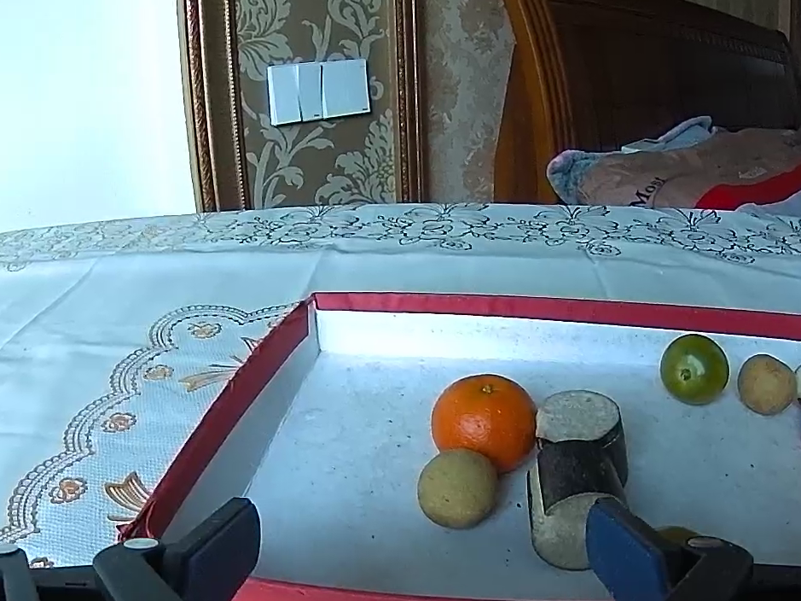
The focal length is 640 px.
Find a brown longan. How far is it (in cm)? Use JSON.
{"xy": [457, 488], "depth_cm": 21.8}
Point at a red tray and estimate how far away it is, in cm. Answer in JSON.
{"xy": [225, 436], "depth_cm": 24.7}
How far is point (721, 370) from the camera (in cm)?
28.3
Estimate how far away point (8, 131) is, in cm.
68.8
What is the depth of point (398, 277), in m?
0.45
